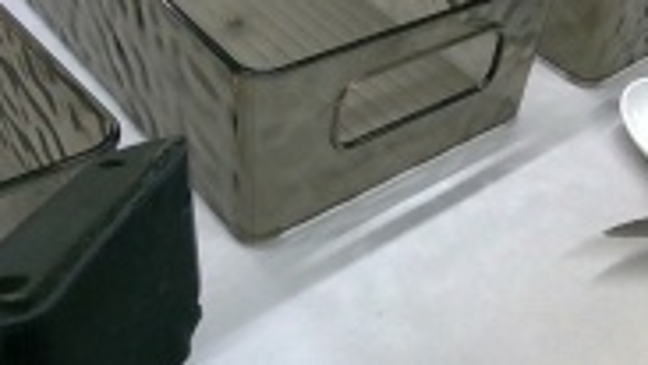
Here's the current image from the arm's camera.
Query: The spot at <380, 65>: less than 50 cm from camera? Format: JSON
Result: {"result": true}
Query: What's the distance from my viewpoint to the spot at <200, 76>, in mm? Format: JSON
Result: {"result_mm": 256}
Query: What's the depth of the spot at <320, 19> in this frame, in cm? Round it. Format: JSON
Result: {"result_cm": 40}
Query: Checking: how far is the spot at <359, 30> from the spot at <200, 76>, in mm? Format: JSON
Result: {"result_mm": 153}
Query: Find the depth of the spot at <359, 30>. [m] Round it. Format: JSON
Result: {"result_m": 0.39}
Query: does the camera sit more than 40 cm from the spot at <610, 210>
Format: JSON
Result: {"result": false}
